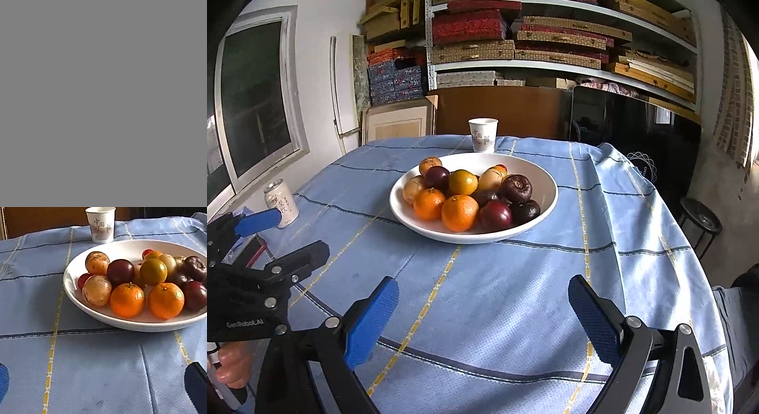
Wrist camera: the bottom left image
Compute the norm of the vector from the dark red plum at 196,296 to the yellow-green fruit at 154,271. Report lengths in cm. 6.6
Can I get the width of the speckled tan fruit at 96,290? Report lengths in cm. 3.8
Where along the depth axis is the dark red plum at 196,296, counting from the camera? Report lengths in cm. 26.6
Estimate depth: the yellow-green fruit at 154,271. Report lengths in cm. 27.8
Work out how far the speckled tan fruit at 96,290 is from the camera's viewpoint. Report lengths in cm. 28.6
